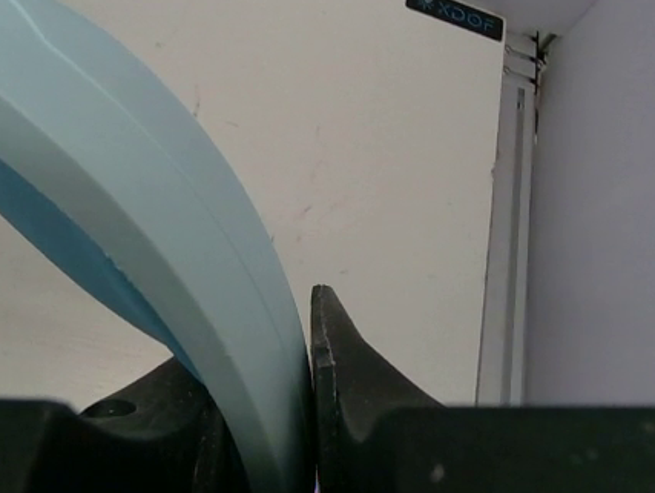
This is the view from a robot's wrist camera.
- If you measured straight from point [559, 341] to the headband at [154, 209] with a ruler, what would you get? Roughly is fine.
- Around 20in.
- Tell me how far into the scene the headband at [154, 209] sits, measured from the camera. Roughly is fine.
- Close to 3in.
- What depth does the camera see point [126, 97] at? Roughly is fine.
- Point [126, 97] sits about 3in away.
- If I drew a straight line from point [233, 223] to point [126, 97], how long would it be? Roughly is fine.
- Just about 1in.
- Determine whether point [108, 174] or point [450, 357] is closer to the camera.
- Point [108, 174], by the look of it.
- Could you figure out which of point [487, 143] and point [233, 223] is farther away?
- Point [487, 143] is deeper.
